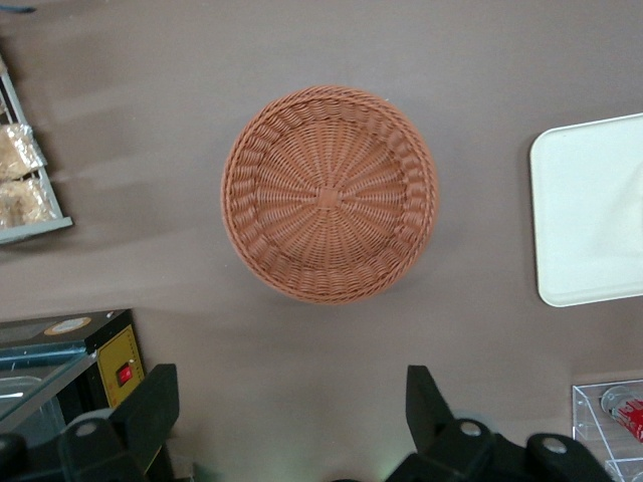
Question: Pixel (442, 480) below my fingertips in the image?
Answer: yes

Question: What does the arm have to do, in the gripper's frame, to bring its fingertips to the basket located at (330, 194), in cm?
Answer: 2.3 right, then 6.0 up, then 41.6 forward

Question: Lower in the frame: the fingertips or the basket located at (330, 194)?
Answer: the fingertips

